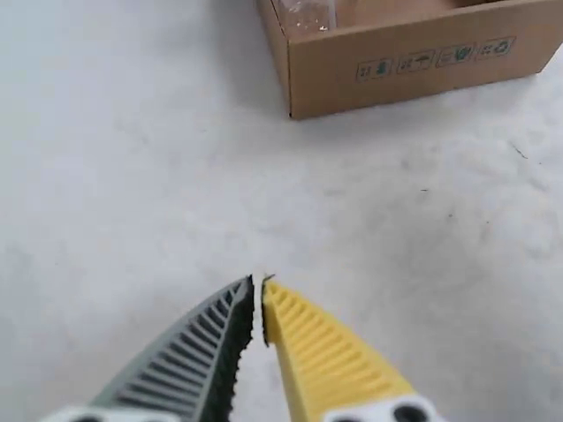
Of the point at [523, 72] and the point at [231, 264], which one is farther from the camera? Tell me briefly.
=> I'd go with the point at [523, 72].
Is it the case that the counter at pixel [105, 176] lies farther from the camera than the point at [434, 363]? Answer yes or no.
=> Yes.
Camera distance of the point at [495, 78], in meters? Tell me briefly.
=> The depth is 0.238 m.
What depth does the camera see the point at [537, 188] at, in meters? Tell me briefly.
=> Depth: 0.207 m.
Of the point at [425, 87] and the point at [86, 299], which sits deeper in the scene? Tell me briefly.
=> It's the point at [425, 87].
